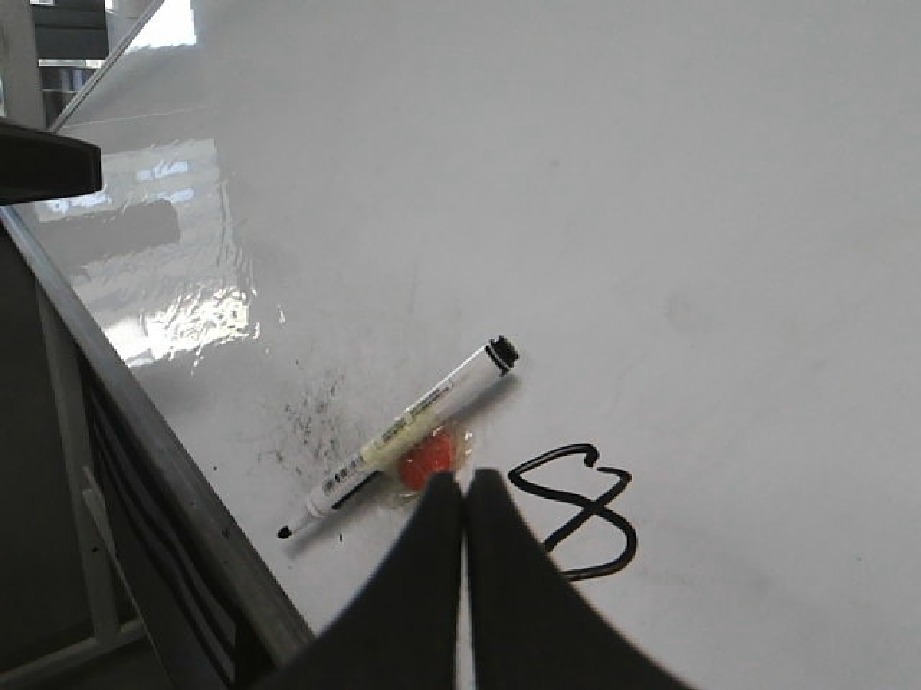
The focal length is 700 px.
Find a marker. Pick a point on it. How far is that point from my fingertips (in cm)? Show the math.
Where the fingertips would meet: at (470, 521), depth: about 11.7 cm
Marker: at (491, 362), depth: about 29.7 cm
Forward = object depth - fingertip depth = 29.7 - 11.7 = 18.0 cm
Right of the fingertips: about 1.0 cm
Down from the fingertips: about -1.8 cm
Straight-line distance = sqrt(forward^2 + right^2 + down^2) = sqrt(18.0^2 + 1.0^2 + (-1.8)^2) = 18.1 cm
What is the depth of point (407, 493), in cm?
32.1
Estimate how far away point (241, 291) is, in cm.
46.3
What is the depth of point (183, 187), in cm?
57.5
